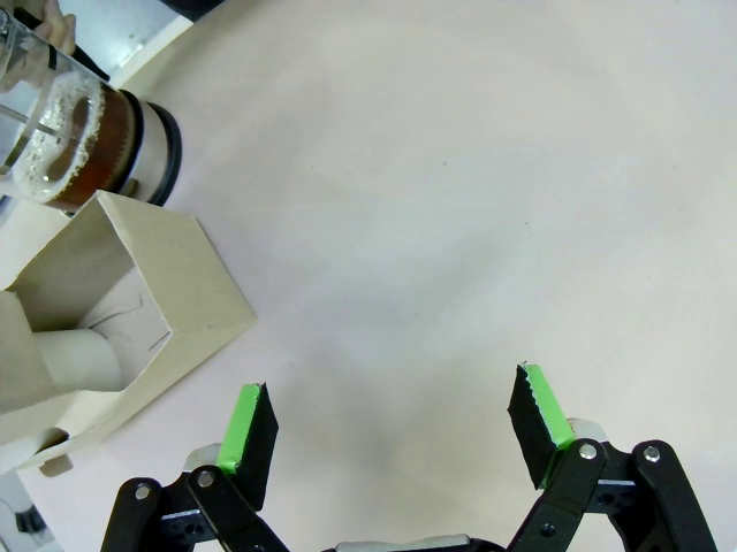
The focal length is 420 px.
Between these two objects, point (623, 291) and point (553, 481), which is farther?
point (623, 291)

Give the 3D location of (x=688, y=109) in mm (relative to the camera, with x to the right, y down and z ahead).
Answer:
(227, -122, 215)

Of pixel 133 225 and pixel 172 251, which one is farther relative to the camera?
pixel 172 251

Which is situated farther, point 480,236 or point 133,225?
point 480,236

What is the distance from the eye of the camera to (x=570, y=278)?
0.224m

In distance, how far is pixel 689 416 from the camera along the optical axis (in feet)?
0.674

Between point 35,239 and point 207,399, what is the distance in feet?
0.750

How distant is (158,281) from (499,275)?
0.180 m

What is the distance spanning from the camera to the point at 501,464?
22.4cm

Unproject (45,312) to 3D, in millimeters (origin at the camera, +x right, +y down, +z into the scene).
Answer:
(-223, 21, 227)

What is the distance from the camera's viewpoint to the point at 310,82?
25.6 cm

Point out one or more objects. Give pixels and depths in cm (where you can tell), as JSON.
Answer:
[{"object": "drink", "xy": [101, 148], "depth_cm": 20.2}, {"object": "brown cardboard carrier", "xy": [139, 301], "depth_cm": 26.6}, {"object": "clear glass jug", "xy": [52, 115]}]

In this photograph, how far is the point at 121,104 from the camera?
21.5 cm

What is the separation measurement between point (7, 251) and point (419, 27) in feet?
1.362

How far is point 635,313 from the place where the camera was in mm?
217

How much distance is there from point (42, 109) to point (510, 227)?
0.882 ft

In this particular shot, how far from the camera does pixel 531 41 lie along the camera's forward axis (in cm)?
23.5

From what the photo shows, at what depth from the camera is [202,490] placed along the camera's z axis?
85 millimetres
